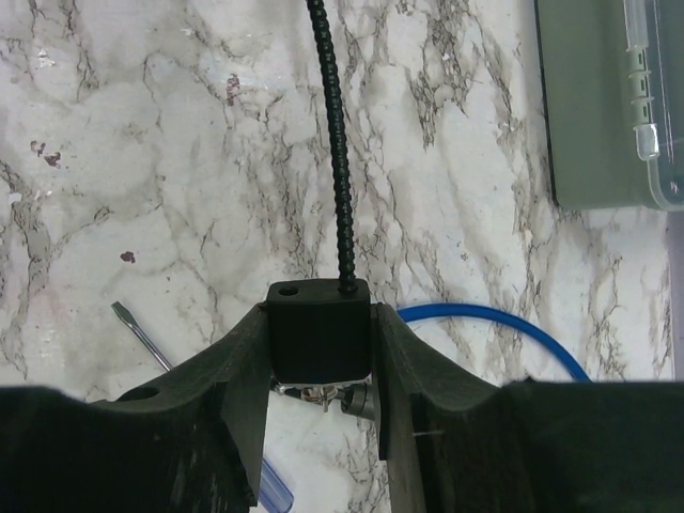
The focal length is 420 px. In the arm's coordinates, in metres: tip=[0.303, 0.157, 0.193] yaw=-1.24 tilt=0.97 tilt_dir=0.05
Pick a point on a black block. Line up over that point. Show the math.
Black block: pixel (319, 325)
Spot straight below the gripper: (328, 314)
Gap right in the picture ≈ -0.006 m
Gap up in the picture ≈ -0.003 m
Picture right, in the arm's axes = (cos(yaw), sin(yaw)) = (cos(-1.24), sin(-1.24)) = (0.325, -0.946)
Picture up, in the arm's axes = (-sin(yaw), cos(yaw)) = (0.946, 0.325)
Move = gap right · picture right + gap up · picture up = -0.006 · (0.325, -0.946) + (-0.003) · (0.946, 0.325) = (-0.005, 0.005) m
New position = tip + move = (0.303, 0.157) + (-0.005, 0.005) = (0.298, 0.162) m
Length of the move = √((-0.005)² + 0.005²) = 0.007 m
Lined up before the move (within 0.02 m)? 0.007 < 0.02, so yes
